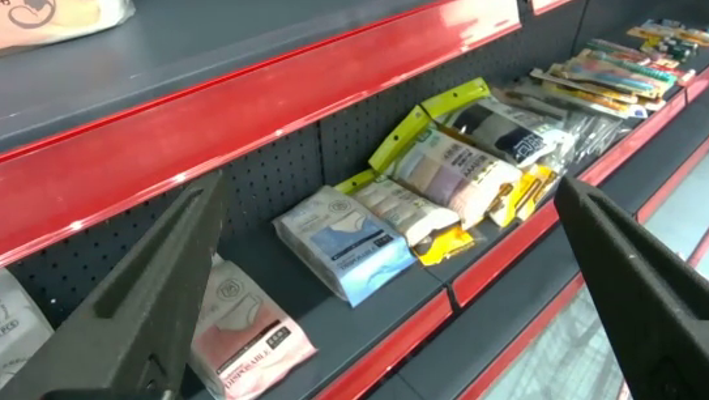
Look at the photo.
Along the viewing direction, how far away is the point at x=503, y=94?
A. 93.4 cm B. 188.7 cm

A

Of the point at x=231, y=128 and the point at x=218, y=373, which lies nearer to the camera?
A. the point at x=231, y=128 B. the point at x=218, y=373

A

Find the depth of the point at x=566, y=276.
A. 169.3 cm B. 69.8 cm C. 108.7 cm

C

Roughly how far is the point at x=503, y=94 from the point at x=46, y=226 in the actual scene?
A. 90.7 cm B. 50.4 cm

A

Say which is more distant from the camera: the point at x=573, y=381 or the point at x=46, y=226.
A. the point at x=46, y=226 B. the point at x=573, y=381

B

